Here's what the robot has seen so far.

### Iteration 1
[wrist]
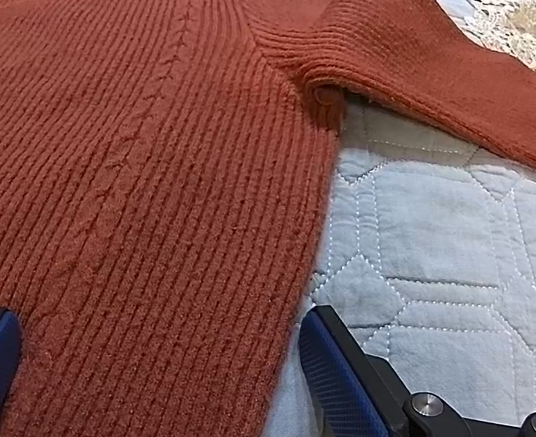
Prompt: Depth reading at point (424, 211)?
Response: around 15.4 cm


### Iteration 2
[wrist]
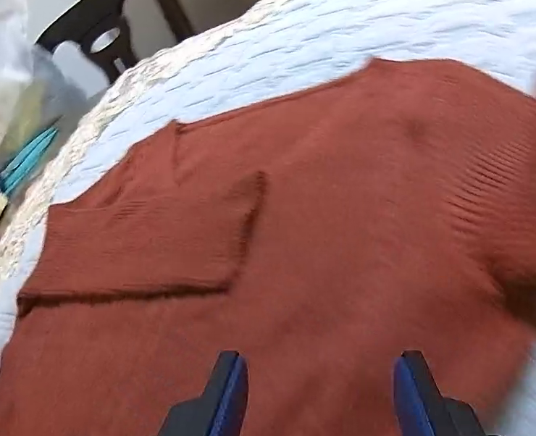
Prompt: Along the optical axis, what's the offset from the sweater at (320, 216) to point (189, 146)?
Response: around 13.8 cm


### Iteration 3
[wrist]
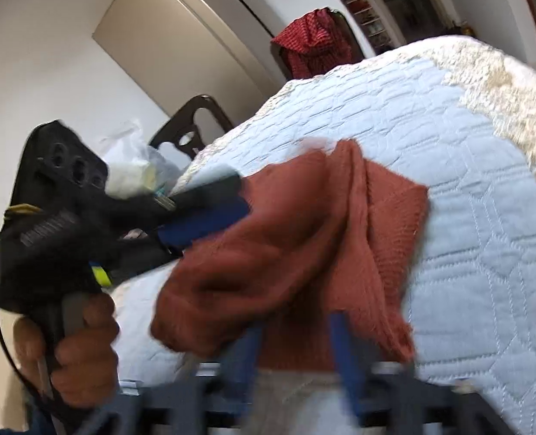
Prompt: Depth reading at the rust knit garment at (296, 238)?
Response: around 15.1 cm

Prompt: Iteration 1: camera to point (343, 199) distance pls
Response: around 15.3 cm

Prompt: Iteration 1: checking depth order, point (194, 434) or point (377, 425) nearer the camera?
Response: point (377, 425)

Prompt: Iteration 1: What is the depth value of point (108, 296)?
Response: around 11.3 cm

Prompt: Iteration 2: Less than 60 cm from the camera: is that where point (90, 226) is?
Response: yes

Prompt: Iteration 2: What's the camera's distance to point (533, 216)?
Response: around 13.5 cm

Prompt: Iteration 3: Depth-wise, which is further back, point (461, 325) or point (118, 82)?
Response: point (118, 82)

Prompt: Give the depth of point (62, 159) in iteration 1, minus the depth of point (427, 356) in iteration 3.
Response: 4.2 cm

